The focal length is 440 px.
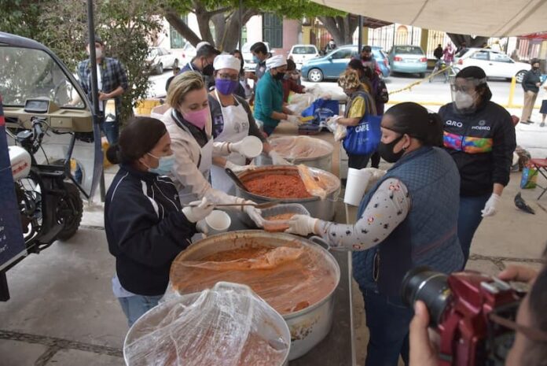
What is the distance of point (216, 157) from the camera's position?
320cm

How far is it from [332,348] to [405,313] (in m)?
0.57

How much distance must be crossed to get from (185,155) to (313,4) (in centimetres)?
983

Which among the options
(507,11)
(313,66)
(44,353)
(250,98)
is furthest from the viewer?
(313,66)

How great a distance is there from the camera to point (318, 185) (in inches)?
112

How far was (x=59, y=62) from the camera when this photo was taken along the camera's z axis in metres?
4.40

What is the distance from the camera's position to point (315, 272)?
1931 mm

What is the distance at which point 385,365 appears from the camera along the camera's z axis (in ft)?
7.25

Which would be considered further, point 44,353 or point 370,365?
point 44,353

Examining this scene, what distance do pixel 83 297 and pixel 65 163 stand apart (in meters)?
1.31

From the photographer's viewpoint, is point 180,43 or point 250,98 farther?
point 180,43

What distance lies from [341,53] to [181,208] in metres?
18.6

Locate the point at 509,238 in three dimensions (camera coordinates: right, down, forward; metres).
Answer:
(2.65, 0.62, 4.96)

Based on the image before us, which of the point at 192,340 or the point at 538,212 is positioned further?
the point at 538,212

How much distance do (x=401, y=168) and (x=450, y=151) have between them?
5.17 ft

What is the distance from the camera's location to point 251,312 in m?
1.46

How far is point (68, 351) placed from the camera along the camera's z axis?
9.72ft

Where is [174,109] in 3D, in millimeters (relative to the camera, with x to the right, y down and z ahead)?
(-573, -429, 2568)

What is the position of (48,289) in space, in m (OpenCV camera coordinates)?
(-1.89, 0.89, 3.70)

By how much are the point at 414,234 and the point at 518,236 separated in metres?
3.88

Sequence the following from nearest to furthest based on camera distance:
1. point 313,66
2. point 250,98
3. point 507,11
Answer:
1. point 507,11
2. point 250,98
3. point 313,66

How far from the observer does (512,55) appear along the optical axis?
27547 millimetres

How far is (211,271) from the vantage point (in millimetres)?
1909
